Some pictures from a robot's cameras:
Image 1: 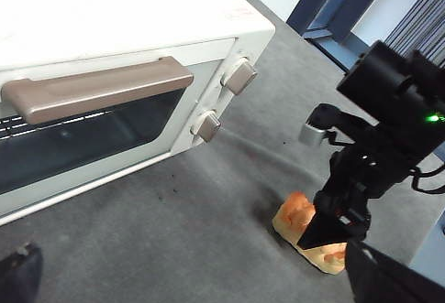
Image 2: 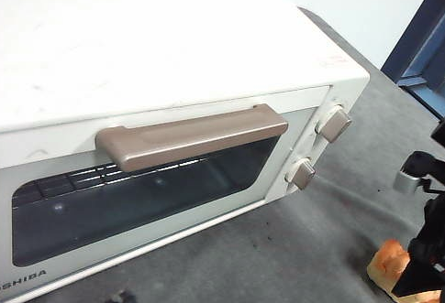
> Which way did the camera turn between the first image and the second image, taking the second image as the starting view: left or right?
right
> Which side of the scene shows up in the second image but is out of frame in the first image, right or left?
left
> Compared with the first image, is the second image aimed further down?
no
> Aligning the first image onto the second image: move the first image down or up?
down
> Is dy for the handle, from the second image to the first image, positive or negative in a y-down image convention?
negative
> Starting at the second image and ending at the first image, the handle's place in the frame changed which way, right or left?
left
